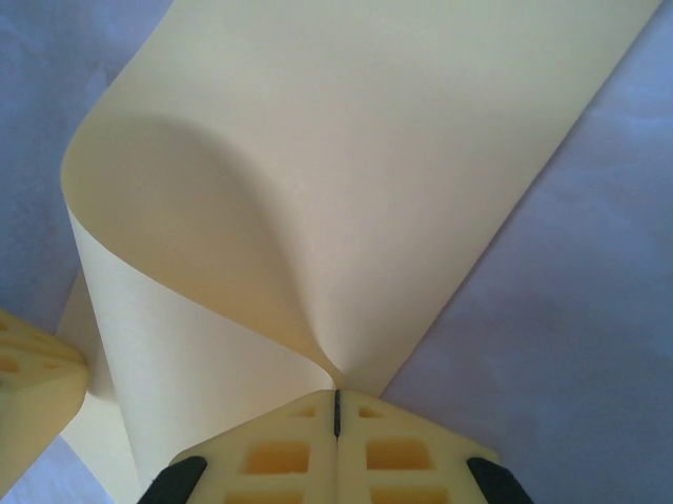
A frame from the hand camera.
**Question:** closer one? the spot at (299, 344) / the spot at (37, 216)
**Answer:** spot at (299, 344)

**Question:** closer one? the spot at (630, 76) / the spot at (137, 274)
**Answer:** spot at (630, 76)

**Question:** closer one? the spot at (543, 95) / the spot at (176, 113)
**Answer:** spot at (543, 95)

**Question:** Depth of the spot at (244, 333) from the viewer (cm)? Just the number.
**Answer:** 9.6

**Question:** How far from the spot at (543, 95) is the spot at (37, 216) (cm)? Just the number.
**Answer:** 14.9

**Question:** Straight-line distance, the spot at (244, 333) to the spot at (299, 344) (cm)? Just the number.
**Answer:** 1.3

